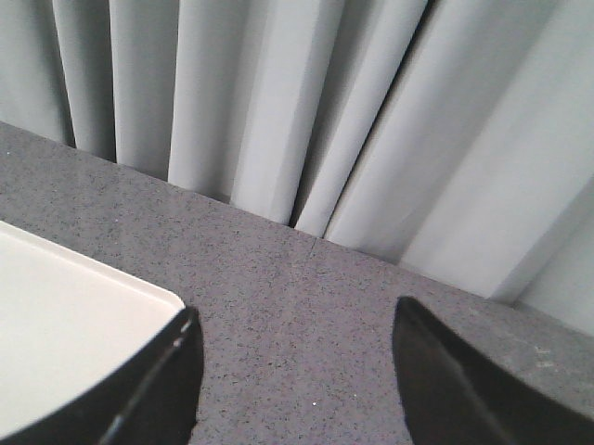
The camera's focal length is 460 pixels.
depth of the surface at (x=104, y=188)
62.2 cm from the camera.

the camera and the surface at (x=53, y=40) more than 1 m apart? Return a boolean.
false

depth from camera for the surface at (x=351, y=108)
Maybe 51.5 cm.

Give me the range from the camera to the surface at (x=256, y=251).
Around 59.3 cm.

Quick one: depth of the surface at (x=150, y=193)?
The camera is 63.5 cm from the surface at (x=150, y=193).

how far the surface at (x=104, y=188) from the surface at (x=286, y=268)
It's about 27.1 cm.

